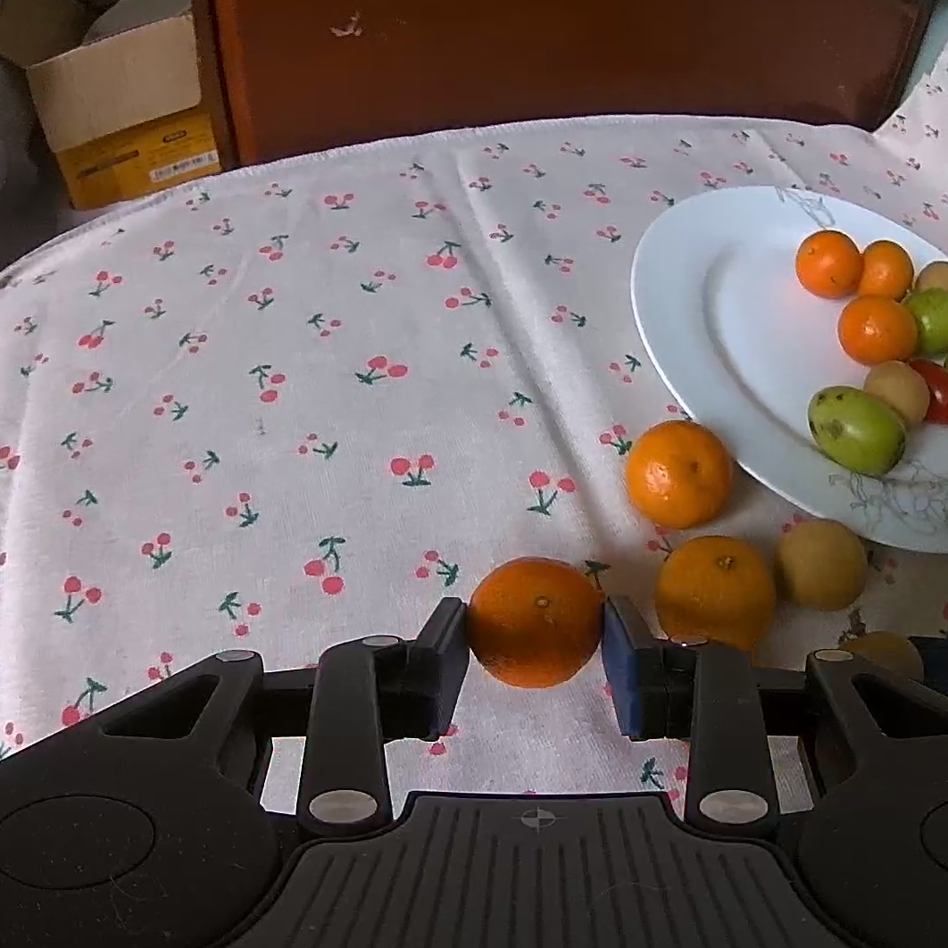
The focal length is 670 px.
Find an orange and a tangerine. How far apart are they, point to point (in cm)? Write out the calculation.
Orange: pixel (536, 614), depth ≈ 13.7 cm
Tangerine: pixel (829, 260), depth ≈ 25.3 cm
Offset across the image ≈ 16.7 cm
Depth offset = 25.3 − 13.7 = 11.6 cm
Straight-line distance = √(offset across the image² + depth offset²) = √(16.7² + 11.6²) = 20.3 cm
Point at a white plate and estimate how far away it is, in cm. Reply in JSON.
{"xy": [735, 336], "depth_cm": 24.9}
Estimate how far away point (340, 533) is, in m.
0.191
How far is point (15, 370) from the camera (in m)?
0.212
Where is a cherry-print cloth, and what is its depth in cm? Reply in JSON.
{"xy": [269, 409], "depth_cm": 21.5}
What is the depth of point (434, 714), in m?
0.100
